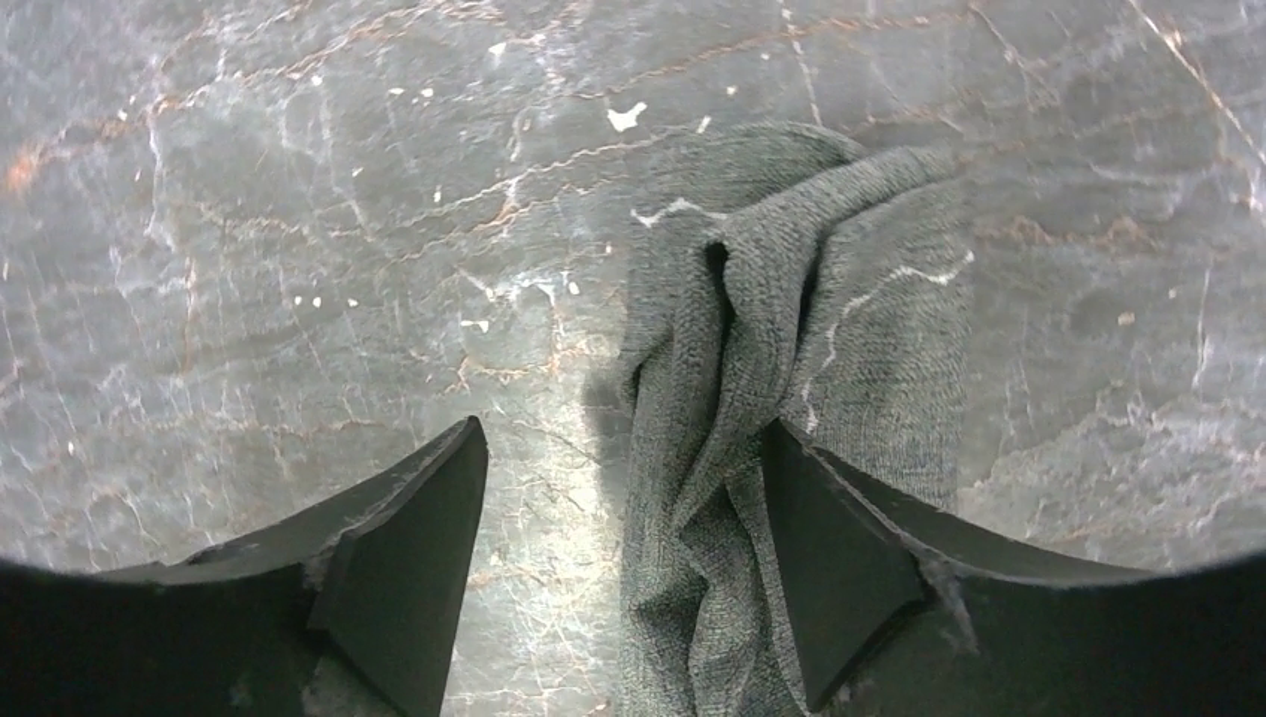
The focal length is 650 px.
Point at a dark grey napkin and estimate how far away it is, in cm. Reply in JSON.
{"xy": [797, 287], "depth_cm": 15.0}
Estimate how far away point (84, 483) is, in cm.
24.1
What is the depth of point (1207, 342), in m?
0.160
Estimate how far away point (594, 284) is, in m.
0.193
